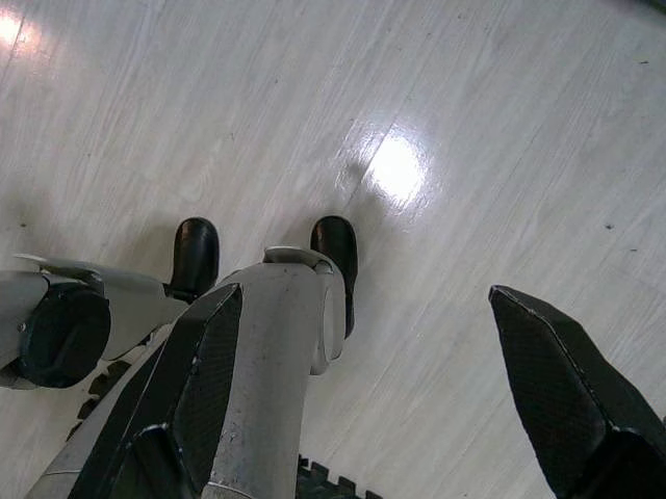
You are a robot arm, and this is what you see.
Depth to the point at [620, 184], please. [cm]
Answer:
~58.6 cm
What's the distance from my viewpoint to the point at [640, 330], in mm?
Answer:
~613 mm
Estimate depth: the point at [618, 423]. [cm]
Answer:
~6.5 cm
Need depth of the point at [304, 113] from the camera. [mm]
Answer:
~613 mm
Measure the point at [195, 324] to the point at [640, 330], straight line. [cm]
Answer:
~72.1 cm
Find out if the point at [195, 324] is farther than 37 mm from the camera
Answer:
yep
